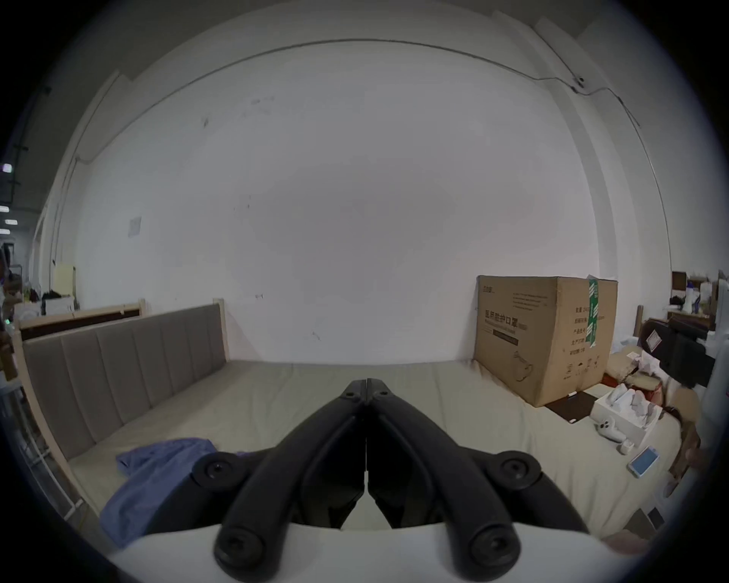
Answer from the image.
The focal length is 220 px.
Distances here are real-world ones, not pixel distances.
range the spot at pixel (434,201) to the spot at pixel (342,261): 0.627 metres
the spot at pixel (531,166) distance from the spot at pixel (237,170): 2.060 metres
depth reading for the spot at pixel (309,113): 1.081 metres
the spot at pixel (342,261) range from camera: 1.145 metres
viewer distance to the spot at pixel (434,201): 1.128 metres
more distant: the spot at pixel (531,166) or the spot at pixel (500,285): The spot at pixel (531,166)
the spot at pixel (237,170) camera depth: 1.103 metres
